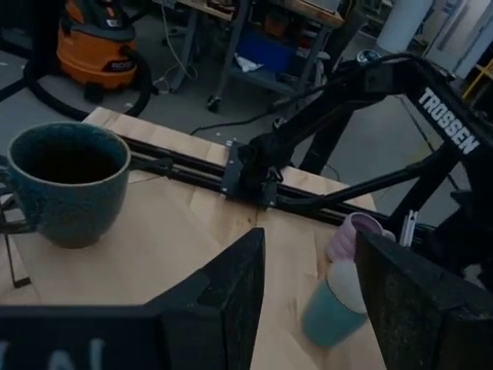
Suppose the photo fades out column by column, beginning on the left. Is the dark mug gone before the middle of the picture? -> Yes.
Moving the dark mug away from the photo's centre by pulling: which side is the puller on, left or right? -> Left.
